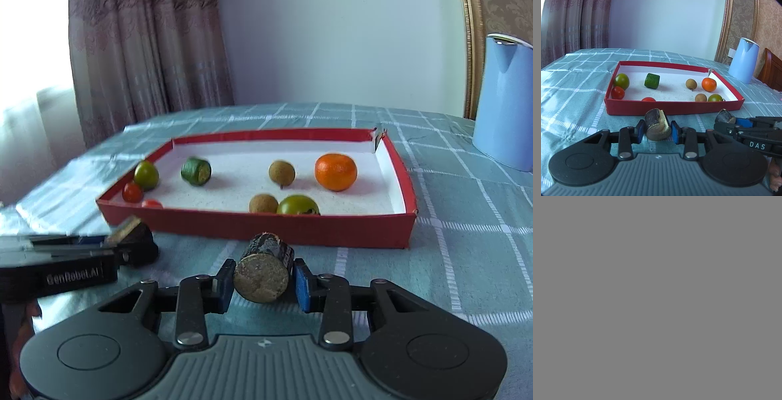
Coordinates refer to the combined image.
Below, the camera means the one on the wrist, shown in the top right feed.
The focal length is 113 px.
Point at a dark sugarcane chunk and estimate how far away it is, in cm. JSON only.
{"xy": [657, 126], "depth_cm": 13.0}
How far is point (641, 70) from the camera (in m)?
0.326
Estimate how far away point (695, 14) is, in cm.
85.2
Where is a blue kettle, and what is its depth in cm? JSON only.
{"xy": [743, 60], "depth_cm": 42.8}
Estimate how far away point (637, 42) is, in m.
1.122
